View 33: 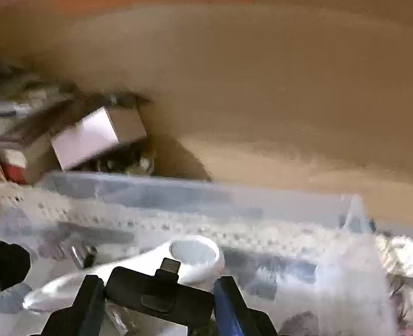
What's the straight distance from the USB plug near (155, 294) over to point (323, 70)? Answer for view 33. 0.245 m
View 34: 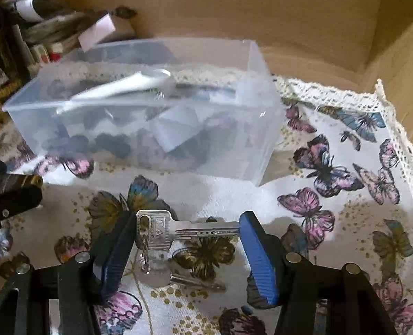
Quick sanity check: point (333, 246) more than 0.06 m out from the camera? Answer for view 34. yes
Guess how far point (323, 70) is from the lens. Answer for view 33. 0.265 m
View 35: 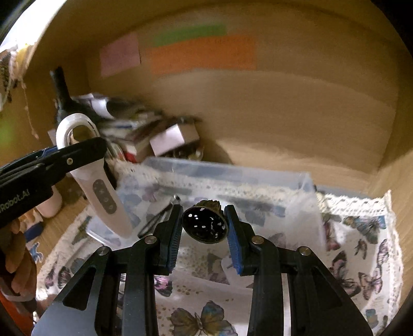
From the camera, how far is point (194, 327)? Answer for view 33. 0.110 m
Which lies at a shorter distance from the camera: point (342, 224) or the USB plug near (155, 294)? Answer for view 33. the USB plug near (155, 294)
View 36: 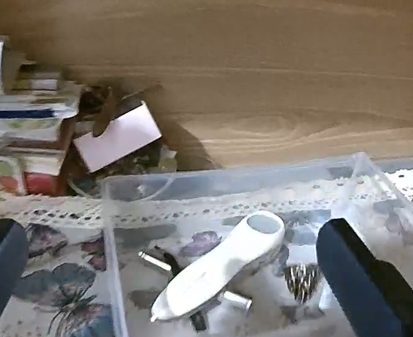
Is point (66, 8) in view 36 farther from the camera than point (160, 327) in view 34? yes
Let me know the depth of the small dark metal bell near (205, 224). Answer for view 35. 0.106 m
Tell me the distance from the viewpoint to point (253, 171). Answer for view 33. 0.334 m
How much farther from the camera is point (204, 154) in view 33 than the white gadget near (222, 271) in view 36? 0.061 m
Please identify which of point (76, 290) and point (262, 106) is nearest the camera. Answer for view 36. point (76, 290)
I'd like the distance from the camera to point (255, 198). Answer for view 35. 0.258 m
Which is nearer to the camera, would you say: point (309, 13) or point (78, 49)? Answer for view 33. point (309, 13)
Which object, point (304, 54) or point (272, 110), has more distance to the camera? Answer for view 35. point (272, 110)
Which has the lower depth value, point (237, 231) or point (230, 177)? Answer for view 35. point (237, 231)
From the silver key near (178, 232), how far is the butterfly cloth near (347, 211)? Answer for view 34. 0.152 m
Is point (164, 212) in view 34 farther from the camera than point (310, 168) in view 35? no
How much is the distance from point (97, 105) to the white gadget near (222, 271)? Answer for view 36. 0.176 m
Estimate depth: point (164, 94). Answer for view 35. 0.302 m
